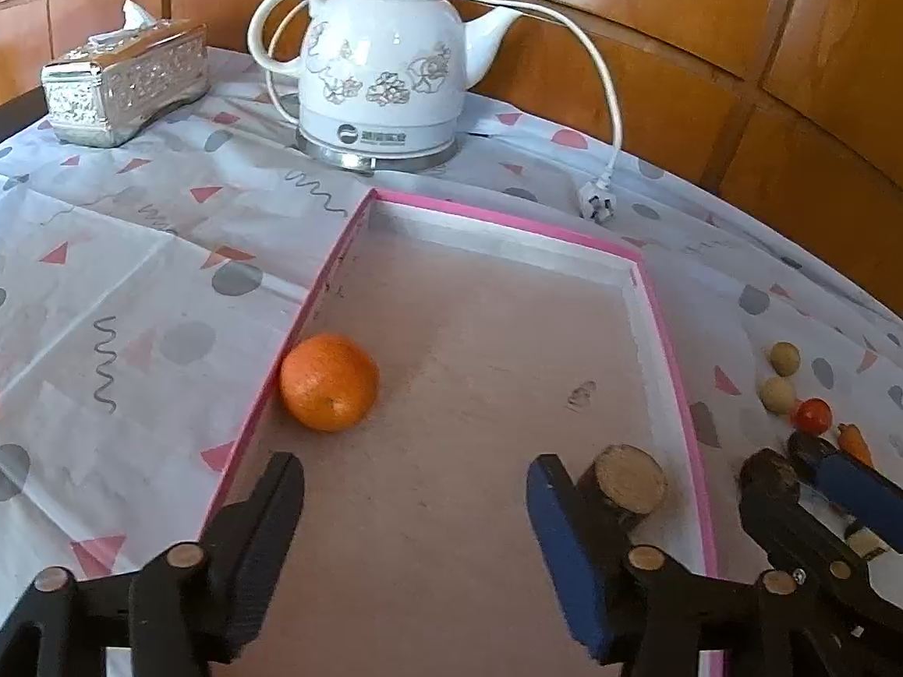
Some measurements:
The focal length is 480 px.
Q1. Does the white ceramic kettle fail to be nearer the camera than the orange at (328, 381)?
A. yes
B. no
A1. A. yes

Q2. A rangefinder aimed at the white ceramic kettle accidentally measured the orange at (328, 381) instead. Is the resulting reading for the white ceramic kettle too high or too low?
A. too low
B. too high
A2. A. too low

Q3. Reading the picture upward from its lower edge, which comes last, the orange at (328, 381) or the white ceramic kettle?
A. the white ceramic kettle
B. the orange
A3. A. the white ceramic kettle

Q4. Sorting by position in the frame with the highest in the image listed first, which of the white ceramic kettle or the orange at (328, 381) comes first?
A. the orange
B. the white ceramic kettle
A4. B. the white ceramic kettle

